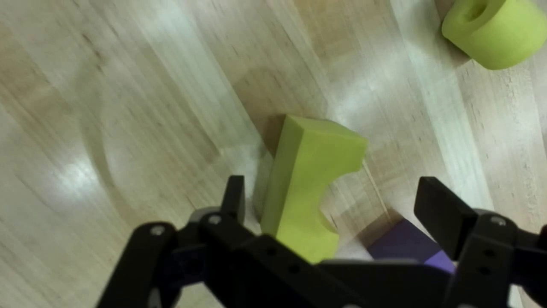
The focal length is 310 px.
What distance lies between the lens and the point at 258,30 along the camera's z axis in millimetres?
172

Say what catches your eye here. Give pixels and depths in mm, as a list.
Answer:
- purple block (404,241): 213 mm

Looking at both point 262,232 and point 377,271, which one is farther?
point 262,232

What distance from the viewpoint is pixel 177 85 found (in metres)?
0.17

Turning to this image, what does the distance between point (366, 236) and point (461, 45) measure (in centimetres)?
13.7

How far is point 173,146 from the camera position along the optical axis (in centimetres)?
18.2

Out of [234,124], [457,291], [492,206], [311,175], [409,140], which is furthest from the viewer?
[492,206]

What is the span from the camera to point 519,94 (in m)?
0.22

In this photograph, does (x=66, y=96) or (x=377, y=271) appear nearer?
(x=377, y=271)

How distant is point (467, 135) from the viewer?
220 millimetres

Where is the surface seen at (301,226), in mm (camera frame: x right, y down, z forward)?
(15, 40, 171)

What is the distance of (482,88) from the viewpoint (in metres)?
0.21

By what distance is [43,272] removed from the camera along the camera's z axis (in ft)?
0.62

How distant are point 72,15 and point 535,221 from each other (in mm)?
355

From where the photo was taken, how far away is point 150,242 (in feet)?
0.32

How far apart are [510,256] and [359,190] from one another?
5.03 inches

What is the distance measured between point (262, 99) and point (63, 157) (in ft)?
0.37

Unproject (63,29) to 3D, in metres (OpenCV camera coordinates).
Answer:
(-0.104, -0.061, 0.155)
